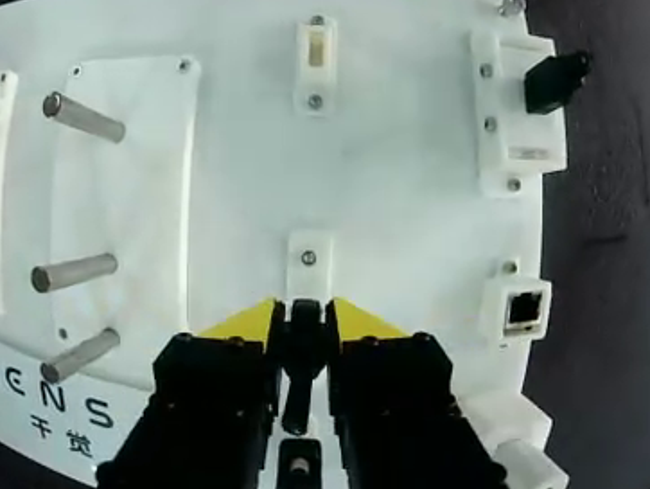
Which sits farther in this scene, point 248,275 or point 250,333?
point 248,275

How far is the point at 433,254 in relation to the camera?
0.450 ft

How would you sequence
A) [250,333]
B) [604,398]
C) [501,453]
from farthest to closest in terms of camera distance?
[604,398], [501,453], [250,333]

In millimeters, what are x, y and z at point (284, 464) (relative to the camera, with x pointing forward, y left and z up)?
(118, 13, -79)

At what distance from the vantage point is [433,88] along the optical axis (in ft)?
0.43

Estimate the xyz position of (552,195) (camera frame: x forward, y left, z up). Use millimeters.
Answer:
(145, -99, 17)

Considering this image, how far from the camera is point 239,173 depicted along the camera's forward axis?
0.434ft

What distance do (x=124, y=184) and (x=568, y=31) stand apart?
0.696 feet

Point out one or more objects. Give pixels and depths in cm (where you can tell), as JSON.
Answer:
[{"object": "Ethernet socket", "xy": [523, 310], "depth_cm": 12.2}, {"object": "small white block", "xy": [307, 257], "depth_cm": 13.5}, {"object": "board", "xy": [377, 105], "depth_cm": 13.1}, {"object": "thin black plug", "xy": [300, 351]}]

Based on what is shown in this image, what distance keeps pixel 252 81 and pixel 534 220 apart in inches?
4.83

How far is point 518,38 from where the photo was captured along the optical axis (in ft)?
0.36

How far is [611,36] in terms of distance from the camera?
0.453ft

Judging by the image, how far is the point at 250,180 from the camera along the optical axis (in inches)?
5.23

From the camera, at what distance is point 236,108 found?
0.13 m

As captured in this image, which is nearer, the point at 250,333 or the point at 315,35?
the point at 250,333

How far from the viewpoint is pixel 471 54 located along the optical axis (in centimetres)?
12.9

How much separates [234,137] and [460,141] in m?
0.08

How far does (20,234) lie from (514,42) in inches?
8.62
